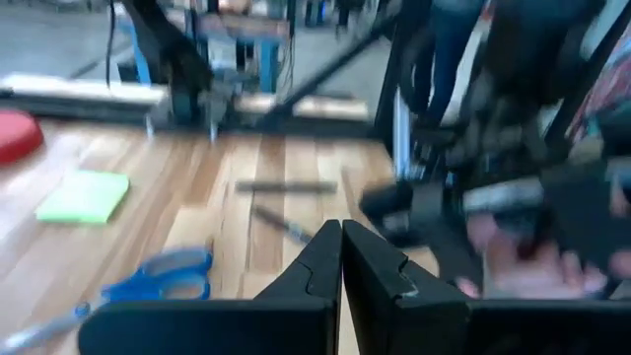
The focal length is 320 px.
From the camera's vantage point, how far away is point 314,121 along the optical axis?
613 millimetres

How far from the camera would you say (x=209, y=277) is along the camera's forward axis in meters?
0.33

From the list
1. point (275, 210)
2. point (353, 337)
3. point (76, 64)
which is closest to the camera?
point (353, 337)

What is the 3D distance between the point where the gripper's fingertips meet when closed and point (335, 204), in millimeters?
336

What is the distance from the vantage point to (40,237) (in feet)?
1.13

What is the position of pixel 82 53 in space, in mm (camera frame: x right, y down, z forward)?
(-2441, -1312, 3272)

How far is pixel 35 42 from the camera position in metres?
3.37

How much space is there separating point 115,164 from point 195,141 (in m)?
0.12

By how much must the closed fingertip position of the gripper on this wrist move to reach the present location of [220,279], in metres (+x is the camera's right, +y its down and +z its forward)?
(-0.110, 0.083, 0.218)

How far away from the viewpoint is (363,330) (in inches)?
3.14

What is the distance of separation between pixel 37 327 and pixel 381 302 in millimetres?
333

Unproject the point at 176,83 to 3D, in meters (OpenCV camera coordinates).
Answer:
(-0.233, -0.160, 0.524)

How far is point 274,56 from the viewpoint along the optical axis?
1.54 metres

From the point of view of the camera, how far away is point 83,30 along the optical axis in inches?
154.66

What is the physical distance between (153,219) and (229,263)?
0.391 ft

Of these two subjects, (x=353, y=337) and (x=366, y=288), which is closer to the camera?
(x=366, y=288)

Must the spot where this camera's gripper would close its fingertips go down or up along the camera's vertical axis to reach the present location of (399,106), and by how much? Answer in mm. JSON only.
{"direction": "up", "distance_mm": 145}

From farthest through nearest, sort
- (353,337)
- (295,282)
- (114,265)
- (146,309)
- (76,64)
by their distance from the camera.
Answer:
(76,64), (114,265), (353,337), (295,282), (146,309)

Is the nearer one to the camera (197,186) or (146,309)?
(146,309)

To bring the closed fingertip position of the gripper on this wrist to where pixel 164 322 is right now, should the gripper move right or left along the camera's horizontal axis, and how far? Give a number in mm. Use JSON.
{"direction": "left", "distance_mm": 27}

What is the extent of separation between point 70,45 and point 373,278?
454.5 cm

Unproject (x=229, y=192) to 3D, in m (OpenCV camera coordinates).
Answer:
(-0.123, 0.017, 0.443)

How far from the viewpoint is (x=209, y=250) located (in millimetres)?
356

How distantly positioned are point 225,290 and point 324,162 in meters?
0.28

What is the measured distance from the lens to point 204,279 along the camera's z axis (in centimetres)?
31.4

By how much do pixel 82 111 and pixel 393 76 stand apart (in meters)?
0.54
